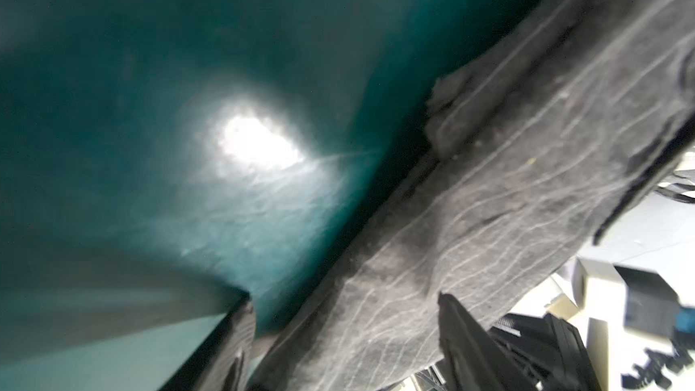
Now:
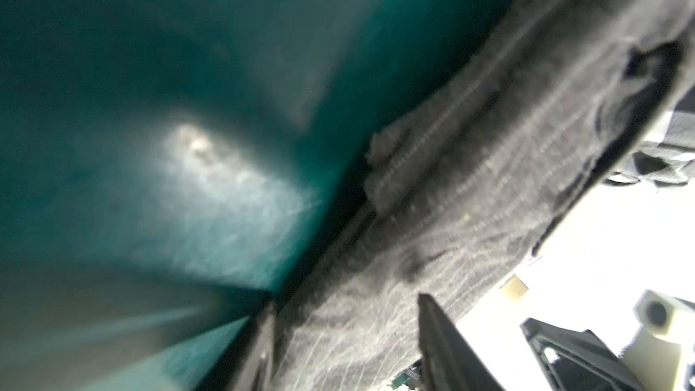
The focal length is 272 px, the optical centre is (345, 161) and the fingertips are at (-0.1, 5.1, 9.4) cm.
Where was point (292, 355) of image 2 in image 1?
[341, 306]
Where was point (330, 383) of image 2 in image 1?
[370, 356]
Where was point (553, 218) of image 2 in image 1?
[622, 194]
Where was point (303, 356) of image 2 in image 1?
[351, 311]
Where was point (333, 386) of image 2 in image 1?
[373, 360]
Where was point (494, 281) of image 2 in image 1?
[549, 265]
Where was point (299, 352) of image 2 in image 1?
[348, 304]
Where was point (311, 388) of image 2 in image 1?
[352, 356]
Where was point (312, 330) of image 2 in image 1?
[363, 281]
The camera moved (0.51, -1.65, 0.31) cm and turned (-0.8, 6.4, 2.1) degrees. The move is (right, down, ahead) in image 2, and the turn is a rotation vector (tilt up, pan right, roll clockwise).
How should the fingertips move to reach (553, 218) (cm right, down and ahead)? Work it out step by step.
Match in image 1: (622, 194)
Lens distortion: small
With the camera's turn undone = (622, 194) rotated by (0.8, -6.4, -2.1) degrees = (567, 178)
Disparity in y = 178 - 218 = -40 px
Pixels from centre = 178 - 161 = 17 px
Depth = (focal length * move down - pixels from centre * move ahead) / disparity = (272 * (-1.65) - 17 * 0.31) / (-40) = (-448.8 - 5.27) / (-40) = -454.07 / (-40) = 11.4 cm
Right of the camera: about 8.7 cm
Down from the camera: about 2.2 cm
From the fingertips = (right, down, depth) - fingertips = (8.7, 2.2, 11.4) - (-0.1, 5.1, 9.4) = (8.8, -2.9, 2.0) cm
Is that point where the fingertips would close? no
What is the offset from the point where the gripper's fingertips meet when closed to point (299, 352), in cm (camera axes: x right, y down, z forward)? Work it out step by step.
Match in image 1: (348, 304)
Lens distortion: small
With the camera's turn undone = (348, 304) rotated by (0.8, -6.4, -2.1) degrees = (323, 300)
Disparity in y = 300 - 352 = -52 px
Pixels from centre = 300 - 161 = 139 px
Depth = (focal length * move down - pixels from centre * move ahead) / disparity = (272 * (-1.65) - 139 * 0.31) / (-52) = (-448.8 - 43.09) / (-52) = -491.89 / (-52) = 9.5 cm
Right of the camera: about -1.6 cm
Down from the camera: about 6.2 cm
From the fingertips = (right, down, depth) - fingertips = (-1.6, 6.2, 9.5) - (-0.1, 5.1, 9.4) = (-1.5, 1.1, 0.1) cm
Is that point where the fingertips would close? maybe
